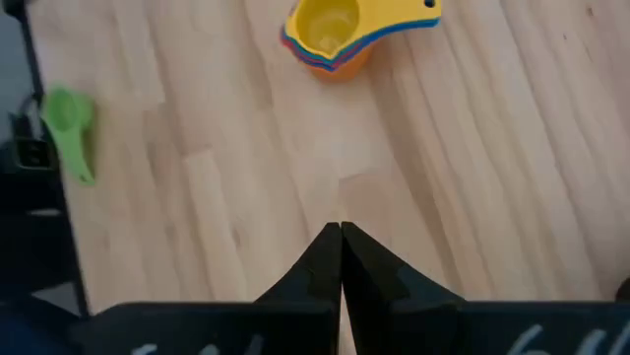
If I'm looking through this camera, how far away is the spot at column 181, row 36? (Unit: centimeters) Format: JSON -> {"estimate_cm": 40.7}
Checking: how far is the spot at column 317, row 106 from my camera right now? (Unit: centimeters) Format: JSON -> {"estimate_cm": 36.0}
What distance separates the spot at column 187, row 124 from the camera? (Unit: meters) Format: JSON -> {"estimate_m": 0.402}
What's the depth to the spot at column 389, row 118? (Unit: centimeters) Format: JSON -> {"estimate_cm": 33.9}
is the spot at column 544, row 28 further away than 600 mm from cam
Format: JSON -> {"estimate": false}
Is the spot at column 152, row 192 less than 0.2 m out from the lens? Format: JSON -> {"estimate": false}
